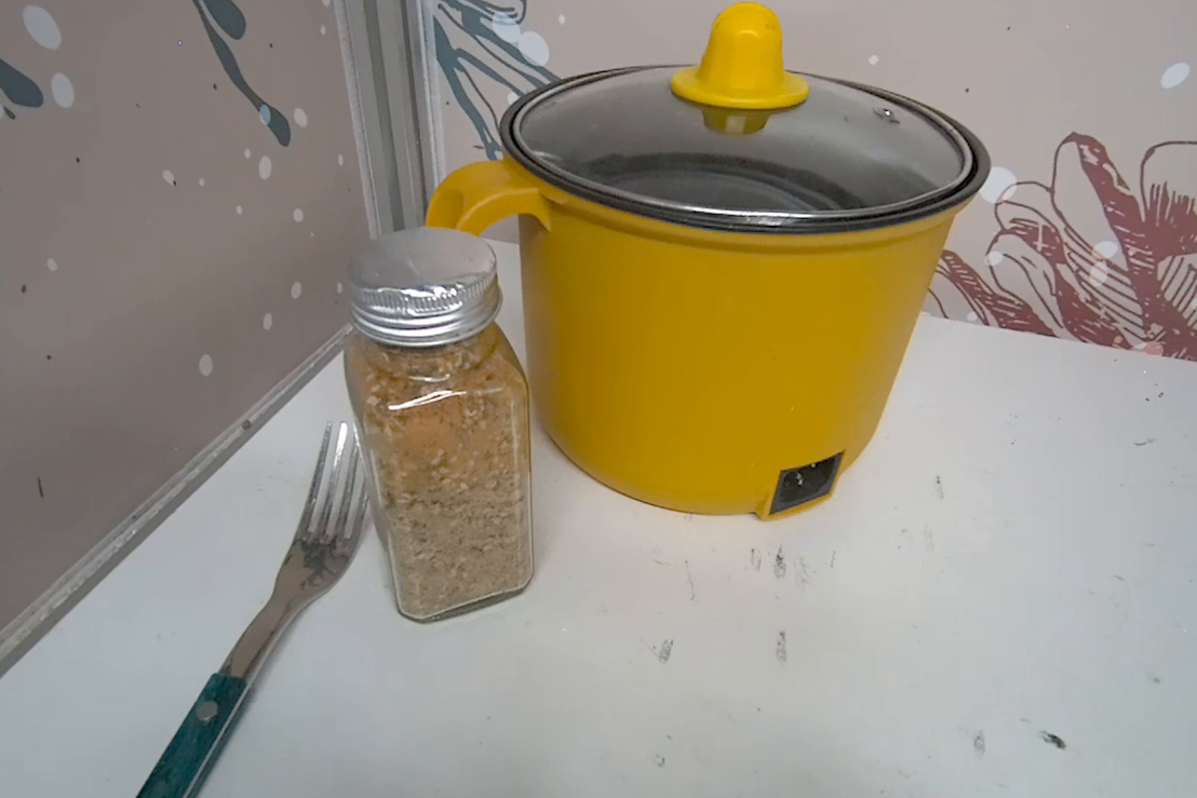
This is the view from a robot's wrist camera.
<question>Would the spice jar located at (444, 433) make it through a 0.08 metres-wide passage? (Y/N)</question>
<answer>Y</answer>
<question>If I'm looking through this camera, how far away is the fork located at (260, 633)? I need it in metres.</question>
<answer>0.246 metres</answer>
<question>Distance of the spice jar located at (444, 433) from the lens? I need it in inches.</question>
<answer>8.1 inches</answer>
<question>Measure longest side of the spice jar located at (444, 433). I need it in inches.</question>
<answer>4.7 inches</answer>
